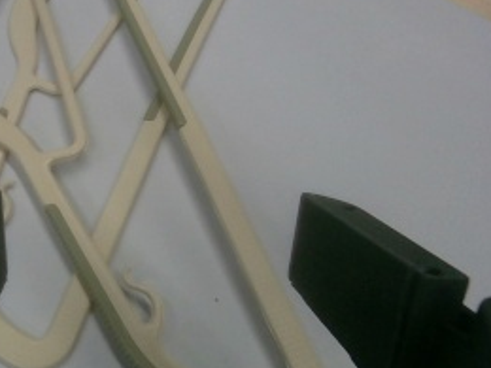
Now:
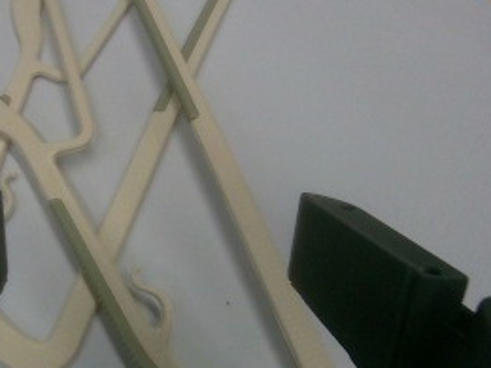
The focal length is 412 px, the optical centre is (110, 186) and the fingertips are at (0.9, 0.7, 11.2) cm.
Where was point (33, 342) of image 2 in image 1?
[30, 339]
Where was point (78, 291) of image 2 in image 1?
[73, 290]
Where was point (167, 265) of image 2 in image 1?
[158, 265]
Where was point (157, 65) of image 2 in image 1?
[147, 77]
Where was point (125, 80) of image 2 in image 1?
[116, 91]
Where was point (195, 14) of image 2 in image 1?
[183, 28]
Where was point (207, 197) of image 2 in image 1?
[196, 200]
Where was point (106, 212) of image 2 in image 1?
[99, 216]
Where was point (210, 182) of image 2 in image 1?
[199, 185]
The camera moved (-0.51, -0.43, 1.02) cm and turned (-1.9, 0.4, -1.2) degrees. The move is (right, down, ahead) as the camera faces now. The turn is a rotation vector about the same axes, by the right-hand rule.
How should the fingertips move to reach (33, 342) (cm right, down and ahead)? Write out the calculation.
Same point in image 1: (30, 339)
Lens distortion: small
With the camera's turn undone = (30, 339) rotated by (1.9, -0.4, 1.2) degrees = (25, 322)
Parallax in y = 322 - 342 = -20 px
Pixels from centre = 322 - 186 = 136 px
Depth = (focal length · move down - pixels from centre · move ahead) / parallax = (412 · (-0.43) - 136 · 1.02) / (-20) = (-177.16 - 138.72) / (-20) = -315.88 / (-20) = 15.8 cm
Right of the camera = (x - centre x) · depth / focal length = (33 - 110) · 15.8 / 412 = -3.0 cm
Down from the camera = (y - centre y) · depth / focal length = (342 - 186) · 15.8 / 412 = 6.0 cm
Offset = (right, down, depth) - fingertips = (-3.0, 6.0, 15.8) - (0.9, 0.7, 11.2) = (-3.9, 5.3, 4.6) cm
Between the fingers? no
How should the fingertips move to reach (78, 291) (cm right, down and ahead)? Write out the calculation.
Same point in image 1: (73, 290)
Lens distortion: small
With the camera's turn undone = (73, 290) rotated by (1.9, -0.4, 1.2) degrees = (68, 275)
Parallax in y = 275 - 291 = -16 px
Pixels from centre = 275 - 186 = 89 px
Depth = (focal length · move down - pixels from centre · move ahead) / parallax = (412 · (-0.43) - 89 · 1.02) / (-16) = (-177.16 - 90.78) / (-16) = -267.94 / (-16) = 16.7 cm
Right of the camera = (x - centre x) · depth / focal length = (78 - 110) · 16.7 / 412 = -1.3 cm
Down from the camera = (y - centre y) · depth / focal length = (291 - 186) · 16.7 / 412 = 4.3 cm
Offset = (right, down, depth) - fingertips = (-1.3, 4.3, 16.7) - (0.9, 0.7, 11.2) = (-2.2, 3.6, 5.5) cm
Between the fingers? no
